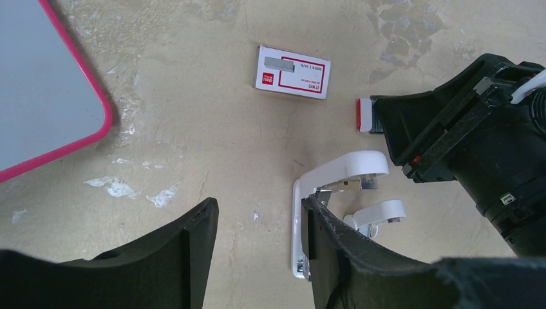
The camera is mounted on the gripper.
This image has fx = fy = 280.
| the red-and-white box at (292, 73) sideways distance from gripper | 22 millimetres to the right |
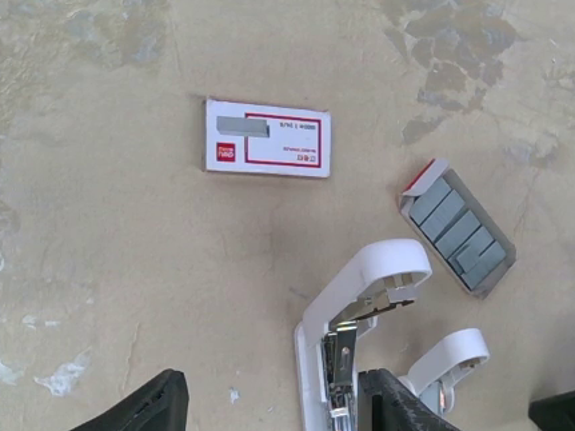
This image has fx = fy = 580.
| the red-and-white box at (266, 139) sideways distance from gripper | 15 millimetres to the left |
